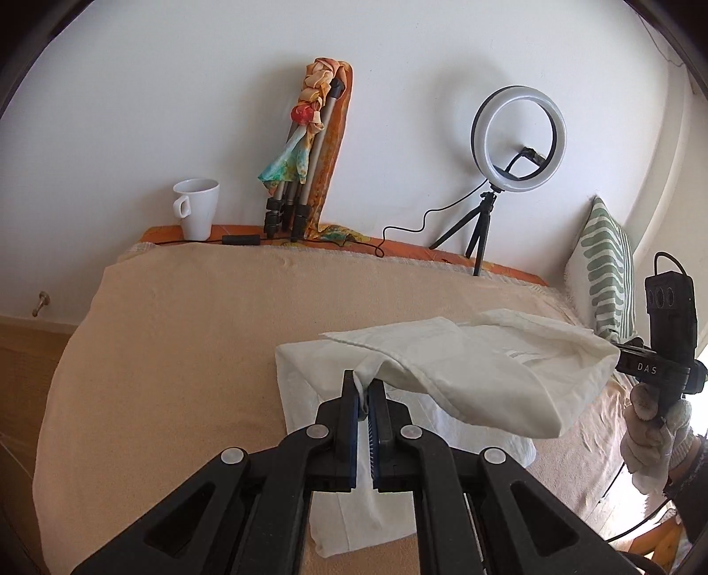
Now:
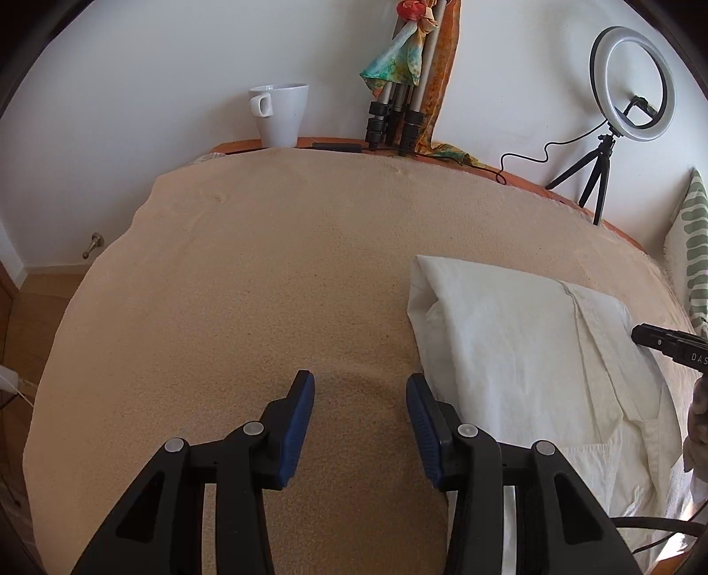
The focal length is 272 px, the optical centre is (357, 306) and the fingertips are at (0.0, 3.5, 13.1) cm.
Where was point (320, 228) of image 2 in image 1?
[223, 323]
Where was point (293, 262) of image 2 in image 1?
[206, 350]
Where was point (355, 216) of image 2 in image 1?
[247, 312]
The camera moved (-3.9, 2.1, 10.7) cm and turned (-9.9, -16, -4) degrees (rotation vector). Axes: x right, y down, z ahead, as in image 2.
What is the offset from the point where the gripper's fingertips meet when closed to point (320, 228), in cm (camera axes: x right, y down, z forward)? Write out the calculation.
Same point in image 1: (223, 323)
Lens distortion: too large to triangulate
Depth by eye ≈ 20.8 cm
Right of the camera ≈ -3.0 cm
Down from the camera ≈ -6.2 cm
From the fingertips = (right, down, depth) - fingertips = (-3.0, -6.2, 20.8) - (0.0, 3.5, 13.1) = (-3.0, -9.7, 7.7) cm
Is that point where the fingertips would close? no
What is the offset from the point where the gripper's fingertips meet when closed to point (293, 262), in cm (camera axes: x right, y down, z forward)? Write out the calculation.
Same point in image 1: (206, 350)
Lens distortion: too large to triangulate
Depth by eye ≈ 18.1 cm
Right of the camera ≈ -4.4 cm
Down from the camera ≈ -3.0 cm
From the fingertips = (right, down, depth) - fingertips = (-4.4, -3.0, 18.1) - (0.0, 3.5, 13.1) = (-4.4, -6.5, 5.0) cm
Is that point where the fingertips would close? no
